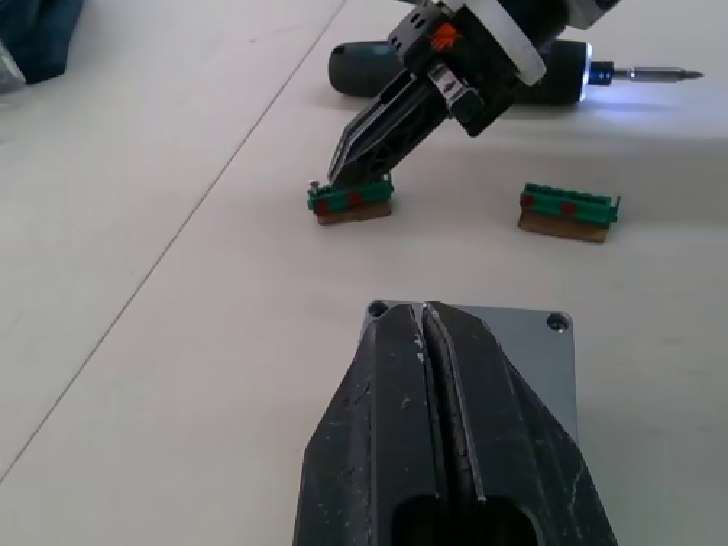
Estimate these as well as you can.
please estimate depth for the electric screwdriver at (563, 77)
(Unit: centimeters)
33.5
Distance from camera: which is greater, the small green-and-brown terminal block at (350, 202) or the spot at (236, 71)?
spot at (236, 71)
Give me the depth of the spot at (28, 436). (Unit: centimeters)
24.5
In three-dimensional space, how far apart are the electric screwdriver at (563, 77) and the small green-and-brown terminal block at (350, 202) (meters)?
0.150
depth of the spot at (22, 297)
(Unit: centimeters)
30.4
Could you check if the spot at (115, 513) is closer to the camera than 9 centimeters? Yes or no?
no
